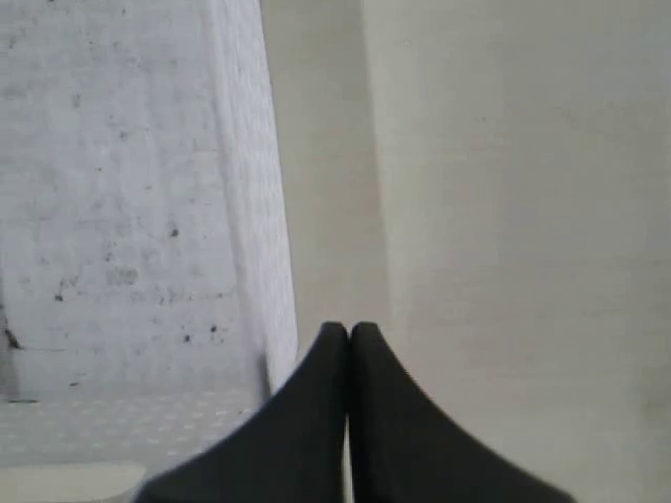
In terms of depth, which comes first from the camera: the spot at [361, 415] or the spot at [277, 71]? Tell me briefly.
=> The spot at [361, 415] is closer.
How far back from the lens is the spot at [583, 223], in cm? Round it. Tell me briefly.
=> Somewhere near 19 centimeters.
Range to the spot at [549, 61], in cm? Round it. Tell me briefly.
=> Roughly 19 centimeters.
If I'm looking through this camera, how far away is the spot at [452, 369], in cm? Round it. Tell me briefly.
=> The camera is 20 centimeters from the spot at [452, 369].
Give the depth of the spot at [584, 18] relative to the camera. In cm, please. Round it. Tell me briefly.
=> 19 centimeters, roughly.
